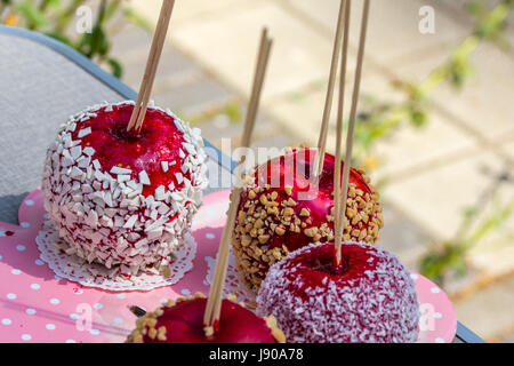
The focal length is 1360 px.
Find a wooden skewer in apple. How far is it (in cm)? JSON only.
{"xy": [235, 193], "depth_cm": 58.2}
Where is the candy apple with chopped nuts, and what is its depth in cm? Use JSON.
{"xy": [123, 187], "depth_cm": 66.5}
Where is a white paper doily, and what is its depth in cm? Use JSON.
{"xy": [105, 273], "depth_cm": 70.3}
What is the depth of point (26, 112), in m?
0.814
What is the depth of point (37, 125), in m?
0.807
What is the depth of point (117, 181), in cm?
66.6
